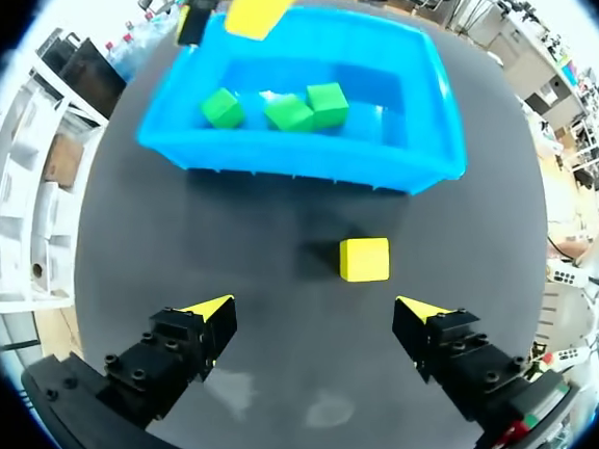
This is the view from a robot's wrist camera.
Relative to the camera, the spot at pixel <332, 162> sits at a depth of 145 millimeters.
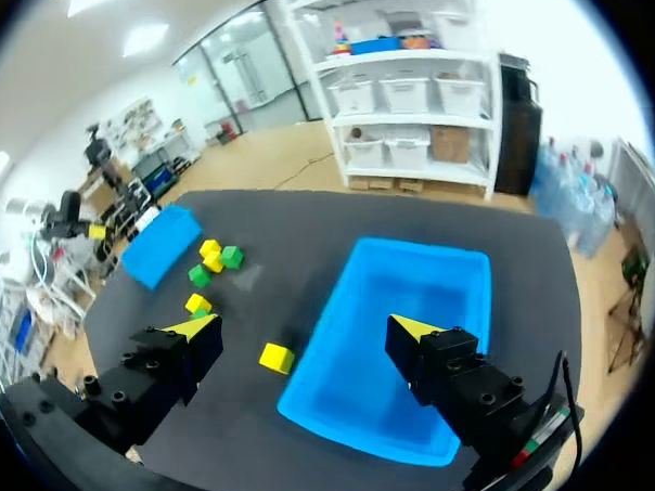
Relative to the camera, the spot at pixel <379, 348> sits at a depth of 254 millimeters.
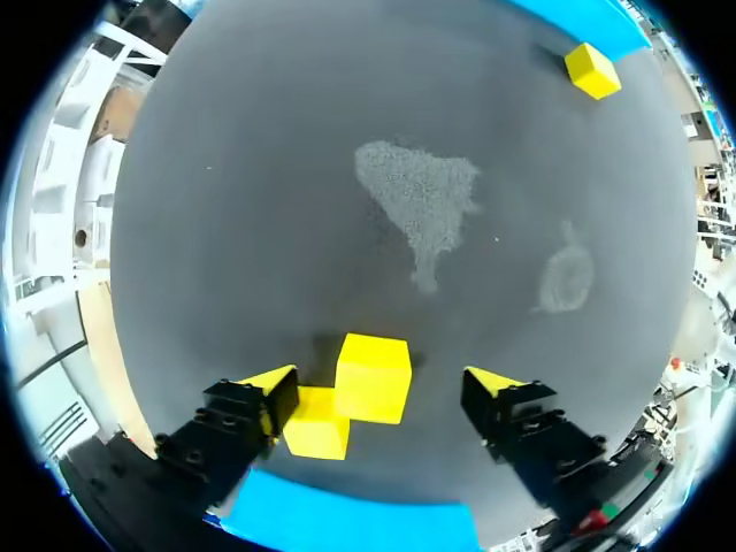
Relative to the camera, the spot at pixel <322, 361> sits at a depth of 120 millimeters.
